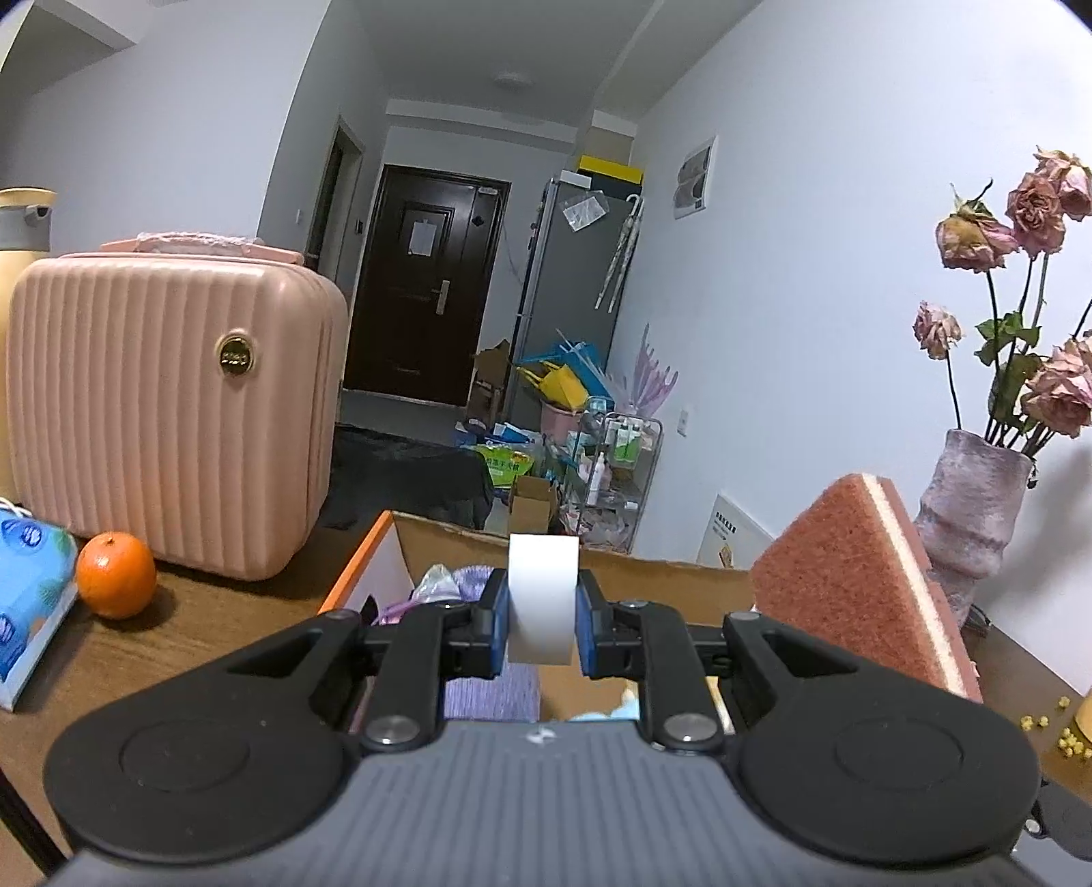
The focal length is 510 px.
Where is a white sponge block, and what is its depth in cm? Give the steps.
Location: (544, 595)
Endpoints: (540, 665), (543, 534)
Size in the image = sqrt((543 - 540)^2 + (665 - 534)^2) = 131 px
Actual size: about 3.8 cm
Depth = focal length * actual size / size in the image = 510 * 3.8 / 131 = 14.8 cm
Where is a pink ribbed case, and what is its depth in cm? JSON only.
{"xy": [172, 411], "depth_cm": 27.9}
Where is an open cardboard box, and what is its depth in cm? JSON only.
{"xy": [383, 547], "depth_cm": 33.9}
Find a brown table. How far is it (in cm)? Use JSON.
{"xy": [206, 636], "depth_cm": 27.1}
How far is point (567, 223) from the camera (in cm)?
270.0
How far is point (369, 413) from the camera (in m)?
4.046
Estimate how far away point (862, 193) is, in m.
0.925
